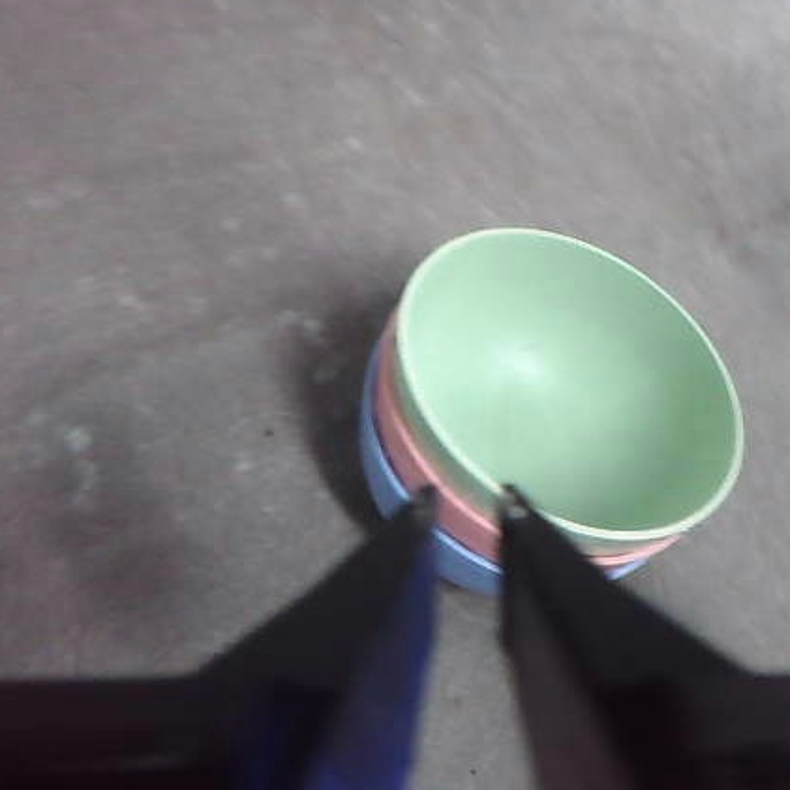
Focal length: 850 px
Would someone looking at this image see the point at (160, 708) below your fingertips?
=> Yes.
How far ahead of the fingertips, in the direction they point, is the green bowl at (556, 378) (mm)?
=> Looks like 271 mm.
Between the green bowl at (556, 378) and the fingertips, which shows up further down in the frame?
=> In the frame, the fingertips appear further down.
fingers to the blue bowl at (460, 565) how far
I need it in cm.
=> Roughly 19 cm.
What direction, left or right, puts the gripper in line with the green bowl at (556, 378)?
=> That's right.
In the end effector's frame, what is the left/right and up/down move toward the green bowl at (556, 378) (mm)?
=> It's 43 mm right and 92 mm down.
